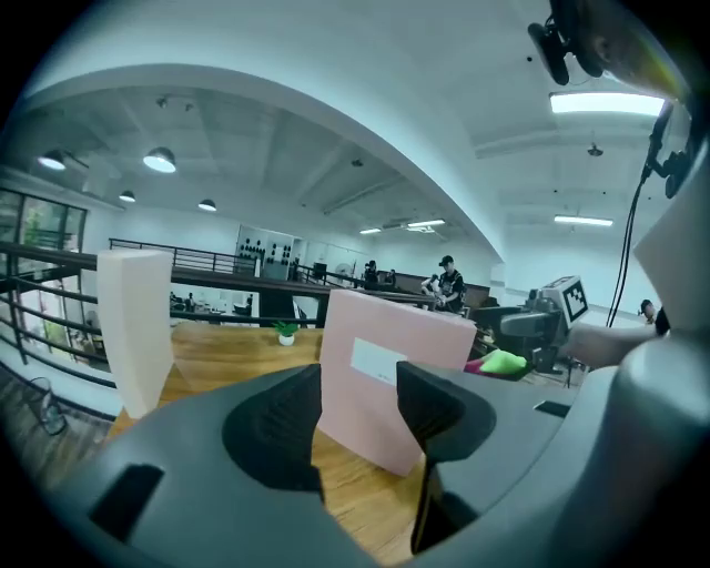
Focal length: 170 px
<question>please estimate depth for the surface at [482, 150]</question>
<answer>Depth: 73.0 inches.</answer>
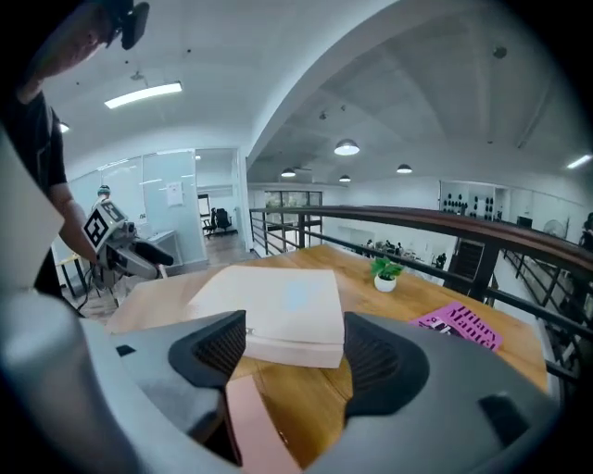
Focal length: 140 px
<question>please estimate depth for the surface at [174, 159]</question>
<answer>Depth: 77.5 inches.</answer>
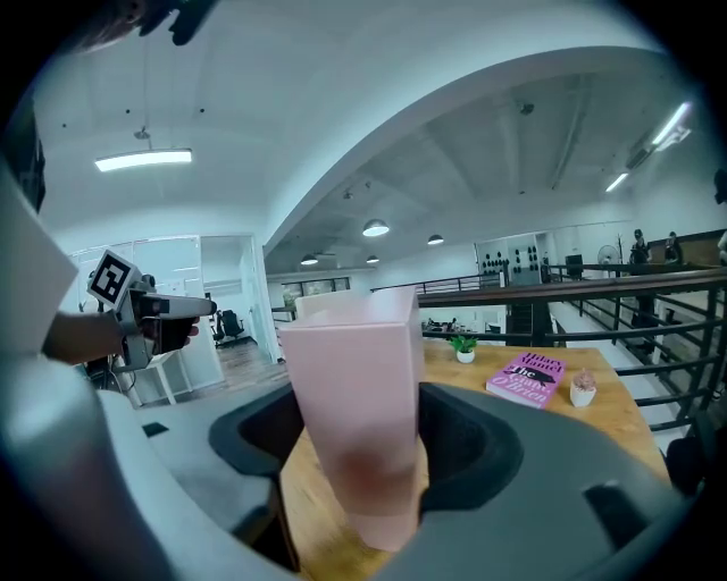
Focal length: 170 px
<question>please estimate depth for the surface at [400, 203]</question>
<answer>Depth: 180.9 inches.</answer>
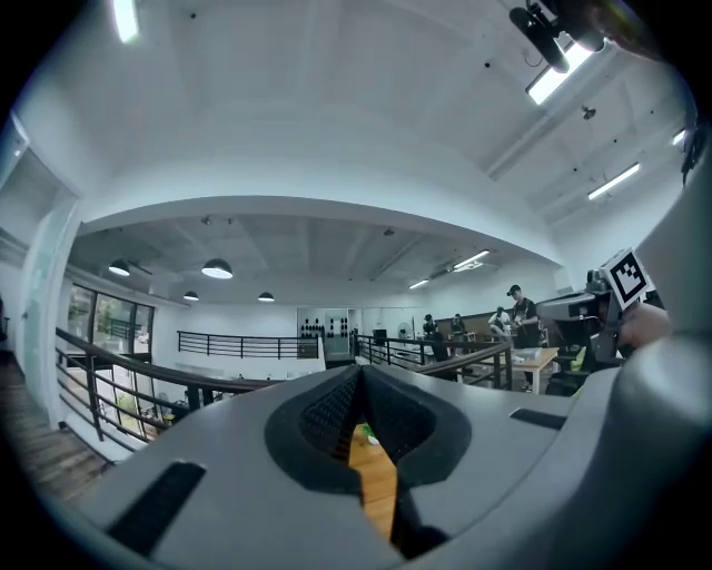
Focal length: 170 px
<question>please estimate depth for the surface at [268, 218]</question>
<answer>Depth: 124.1 inches.</answer>
